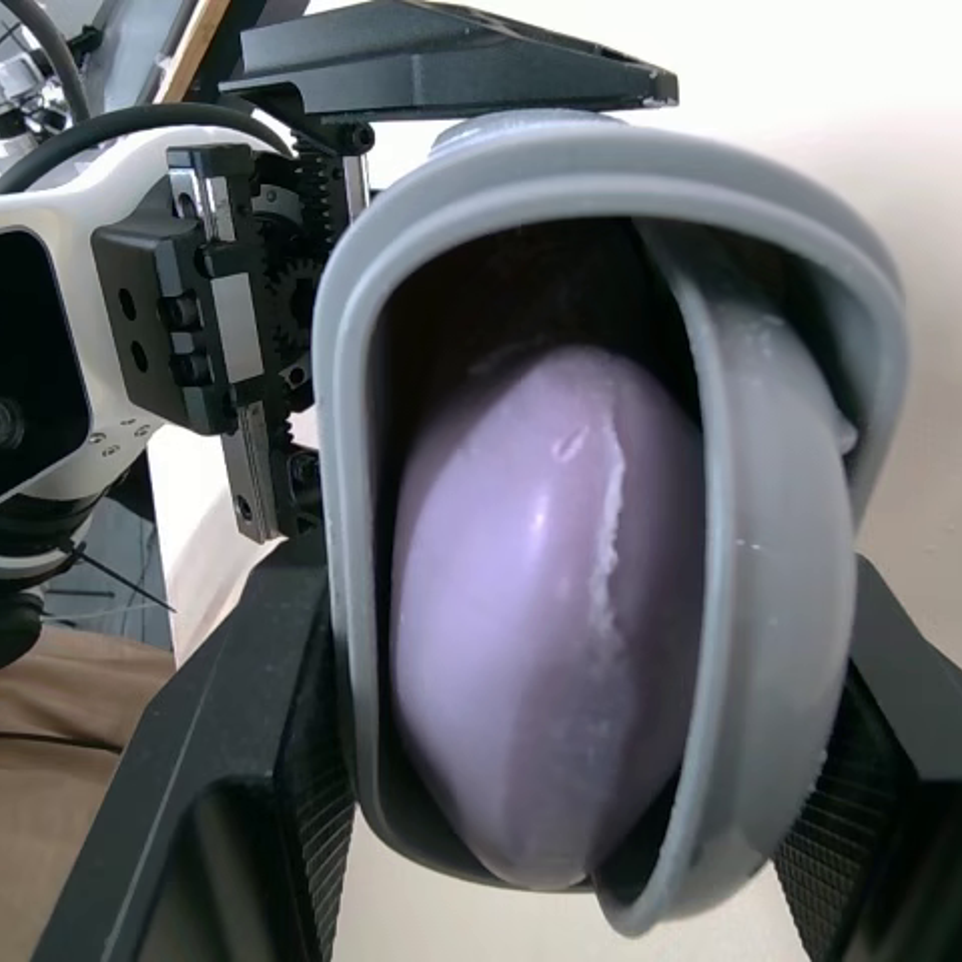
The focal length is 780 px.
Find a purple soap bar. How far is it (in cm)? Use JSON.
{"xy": [548, 602], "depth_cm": 5.3}
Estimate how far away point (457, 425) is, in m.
0.06
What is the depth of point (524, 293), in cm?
6.5
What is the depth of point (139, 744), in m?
0.06
